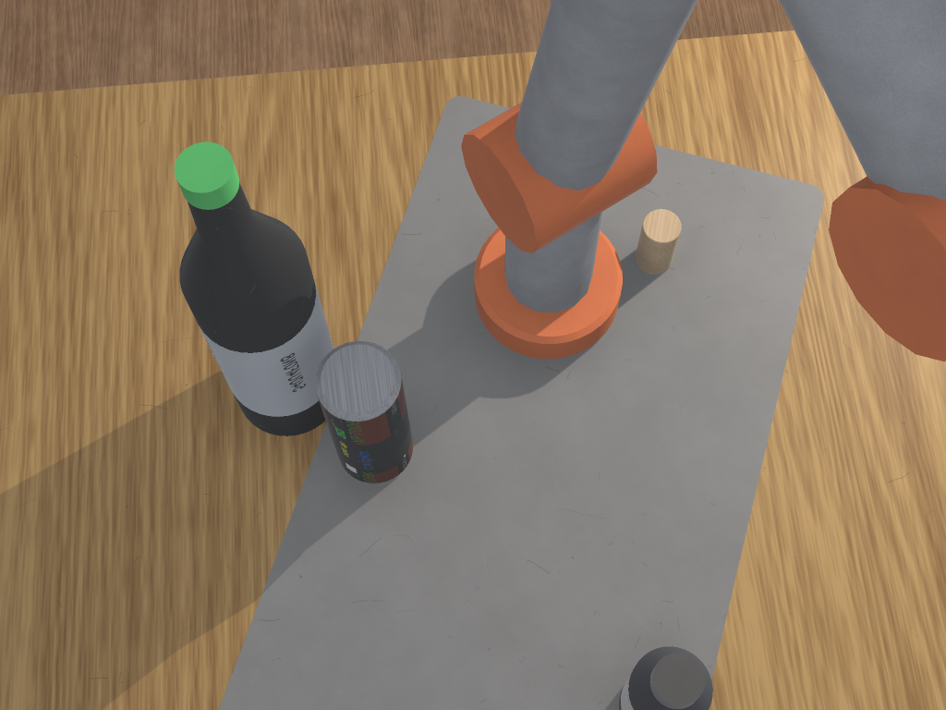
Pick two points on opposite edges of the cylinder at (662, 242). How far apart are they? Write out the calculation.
True size ≈ 2.7 cm
Edges: (639, 237), (676, 246)
Size in the image = √((676 - 639)² + (246 - 237)²) = 38 px
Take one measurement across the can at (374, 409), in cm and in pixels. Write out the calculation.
True size ≈ 5.1 cm
Edges: (328, 425), (405, 399)
Size in the image = √((405 - 328)² + (425 - 399)²) = 81 px
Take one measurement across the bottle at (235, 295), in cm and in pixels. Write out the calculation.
True size ≈ 7.4 cm
Edges: (194, 316), (308, 259)
Size in the image = √((308 - 194)² + (316 - 259)²) = 127 px
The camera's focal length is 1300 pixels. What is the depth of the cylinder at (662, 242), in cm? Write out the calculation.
Distance from the camera = focal length · true size / size in the image = 1300 · 2.7 / 38 = 92.4 cm
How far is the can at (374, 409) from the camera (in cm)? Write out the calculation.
Distance from the camera = focal length · true size / size in the image = 1300 · 5.1 / 81 = 81.9 cm
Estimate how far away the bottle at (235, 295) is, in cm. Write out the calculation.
Distance from the camera = focal length · true size / size in the image = 1300 · 7.4 / 127 = 75.7 cm
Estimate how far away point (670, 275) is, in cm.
96.6
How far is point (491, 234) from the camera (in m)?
0.95
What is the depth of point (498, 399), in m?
0.93
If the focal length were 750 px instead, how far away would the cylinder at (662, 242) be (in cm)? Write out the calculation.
Distance from the camera = focal length · true size / size in the image = 750 · 2.7 / 38 = 53.3 cm
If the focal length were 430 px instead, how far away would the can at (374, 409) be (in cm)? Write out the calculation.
Distance from the camera = focal length · true size / size in the image = 430 · 5.1 / 81 = 27.1 cm
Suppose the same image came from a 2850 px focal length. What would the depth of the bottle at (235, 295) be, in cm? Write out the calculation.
Distance from the camera = focal length · true size / size in the image = 2850 · 7.4 / 127 = 166.1 cm
